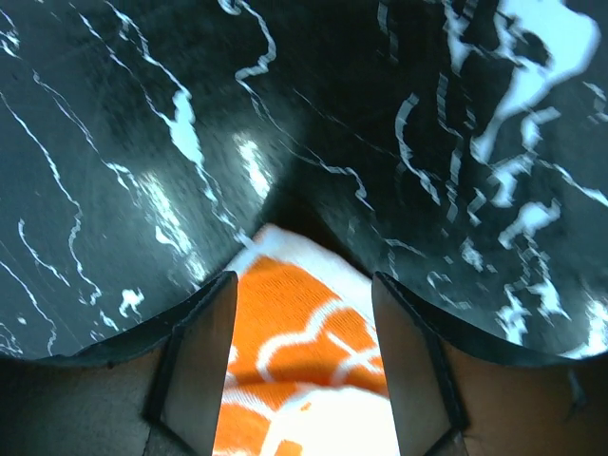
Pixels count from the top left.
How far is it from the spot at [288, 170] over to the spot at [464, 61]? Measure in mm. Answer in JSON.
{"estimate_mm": 71}
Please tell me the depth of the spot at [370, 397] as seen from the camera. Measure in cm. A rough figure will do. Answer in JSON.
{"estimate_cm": 19}
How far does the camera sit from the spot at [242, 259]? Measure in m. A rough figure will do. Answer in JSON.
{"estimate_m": 0.17}
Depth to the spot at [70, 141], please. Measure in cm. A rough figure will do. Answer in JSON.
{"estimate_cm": 16}
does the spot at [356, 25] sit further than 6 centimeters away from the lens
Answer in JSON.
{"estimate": true}
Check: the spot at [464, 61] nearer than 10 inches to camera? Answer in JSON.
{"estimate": true}
